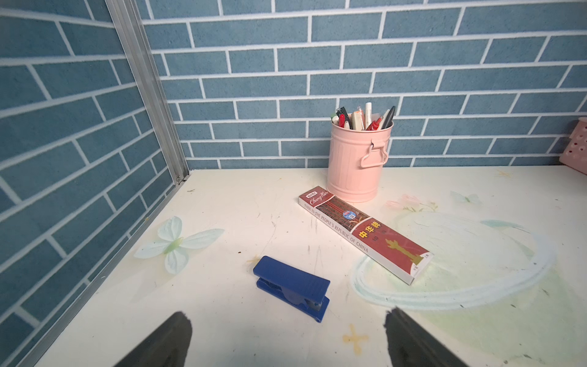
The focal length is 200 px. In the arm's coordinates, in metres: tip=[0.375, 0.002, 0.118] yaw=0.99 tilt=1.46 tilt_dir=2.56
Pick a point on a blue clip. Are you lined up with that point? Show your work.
Blue clip: at (290, 286)
Where the gripper would land if lowered vertically: below the image
Gap right in the image ≈ 0.002 m
Gap up in the image ≈ 0.073 m
Image right, in the arm's axes = (cos(yaw), sin(yaw)) = (cos(0.99), sin(0.99)) = (0.549, 0.836)
Image up, in the arm's axes = (-sin(yaw), cos(yaw)) = (-0.836, 0.549)
Move = gap right × image right + gap up × image up = 0.002 × (0.549, 0.836) + 0.073 × (-0.836, 0.549) = (-0.060, 0.042) m
Goal = tip + move = (0.375, 0.002) + (-0.060, 0.042) = (0.315, 0.044) m
Distance to move = √((-0.060)² + 0.042²) = 0.073 m
Lined up (within 0.02 m)? 0.073 ≥ 0.02, so no
